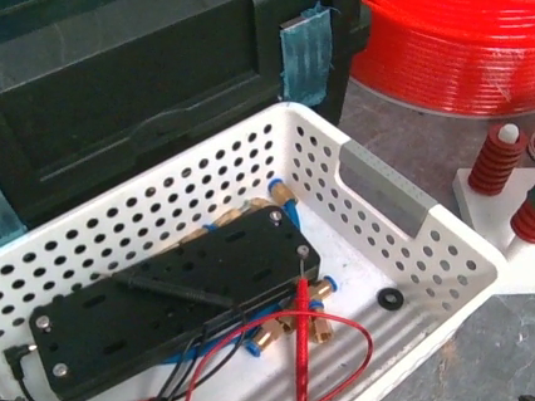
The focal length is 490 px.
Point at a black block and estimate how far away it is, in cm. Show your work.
Location: (172, 299)
Endpoints: (44, 362), (303, 236)
Apparent span = sqrt((303 - 44)**2 + (362 - 236)**2) = 288 px
Actual span ~ 20.0 cm
Distance = focal length * actual span / apparent span = 490 * 20.0 / 288 = 34.0 cm
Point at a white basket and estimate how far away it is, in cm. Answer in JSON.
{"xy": [422, 236], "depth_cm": 33.1}
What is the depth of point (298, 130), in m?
0.38
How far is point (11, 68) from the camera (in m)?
0.26
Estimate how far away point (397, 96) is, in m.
0.49
